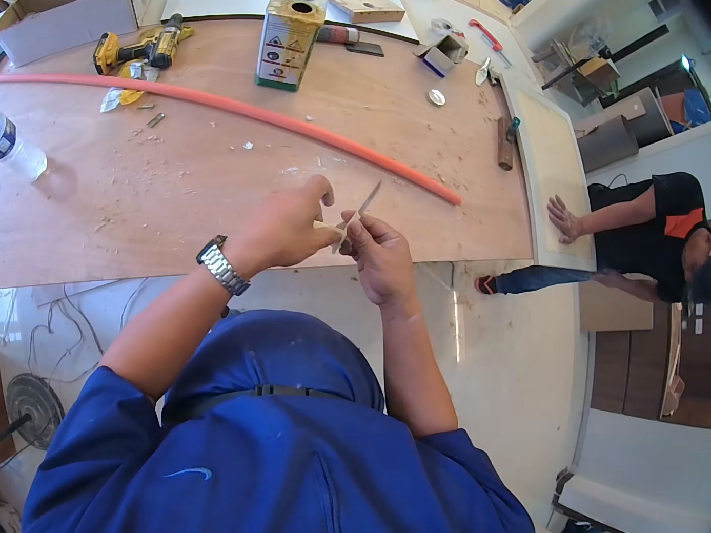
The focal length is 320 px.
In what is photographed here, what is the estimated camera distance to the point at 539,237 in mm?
868

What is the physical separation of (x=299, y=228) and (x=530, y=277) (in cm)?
163.3

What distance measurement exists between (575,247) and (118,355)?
1284 mm

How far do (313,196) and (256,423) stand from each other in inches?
9.23

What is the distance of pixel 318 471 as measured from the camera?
0.603 ft

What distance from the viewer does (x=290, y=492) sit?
16.1 centimetres

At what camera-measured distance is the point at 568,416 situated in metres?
2.16

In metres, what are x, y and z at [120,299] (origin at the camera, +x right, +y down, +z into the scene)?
(-1.019, 0.137, 1.098)

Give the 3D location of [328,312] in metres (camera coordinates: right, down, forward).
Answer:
(-0.122, 0.212, 1.444)

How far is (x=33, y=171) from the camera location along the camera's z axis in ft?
1.25

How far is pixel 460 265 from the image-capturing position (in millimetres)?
1717

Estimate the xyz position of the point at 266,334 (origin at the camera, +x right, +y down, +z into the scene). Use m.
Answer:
(-0.098, 0.076, 0.336)

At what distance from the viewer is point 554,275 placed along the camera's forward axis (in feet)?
4.62

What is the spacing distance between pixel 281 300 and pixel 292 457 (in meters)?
1.19

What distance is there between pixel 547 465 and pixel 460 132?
3029 millimetres

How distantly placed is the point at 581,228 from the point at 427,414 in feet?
3.11

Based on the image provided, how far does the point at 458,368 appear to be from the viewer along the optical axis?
171.1 centimetres

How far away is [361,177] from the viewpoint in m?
0.68
